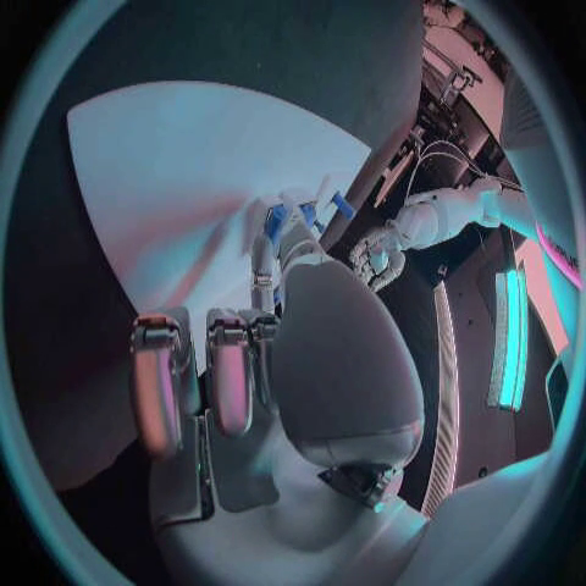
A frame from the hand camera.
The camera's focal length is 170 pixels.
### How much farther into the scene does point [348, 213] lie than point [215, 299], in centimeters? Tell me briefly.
Around 6.1 centimeters, I think.

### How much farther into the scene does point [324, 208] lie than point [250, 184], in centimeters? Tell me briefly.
Around 15.0 centimeters, I think.

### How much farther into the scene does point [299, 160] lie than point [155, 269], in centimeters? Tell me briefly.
Around 4.9 centimeters, I think.

